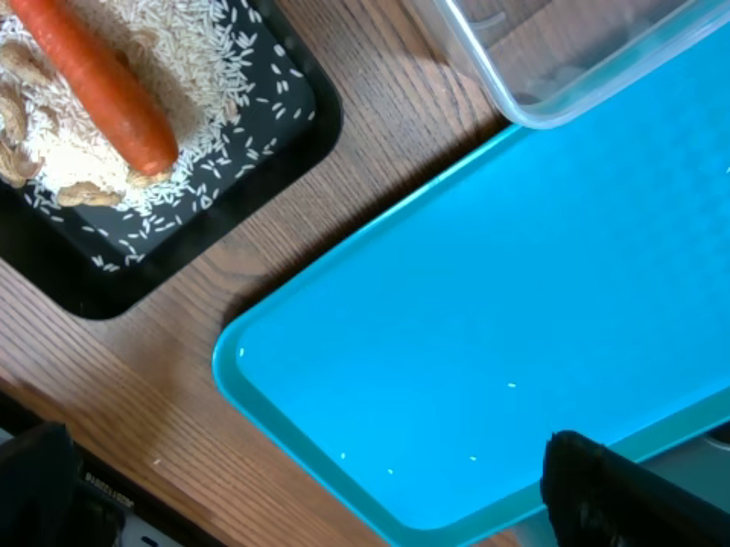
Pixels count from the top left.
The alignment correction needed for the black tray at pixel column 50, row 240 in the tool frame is 15.0 cm to the left and 3.6 cm down.
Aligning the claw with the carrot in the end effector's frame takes 8.6 cm to the left and 4.0 cm up.
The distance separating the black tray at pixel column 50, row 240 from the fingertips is 24.8 cm.
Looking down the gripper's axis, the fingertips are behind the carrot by 16.7 cm.
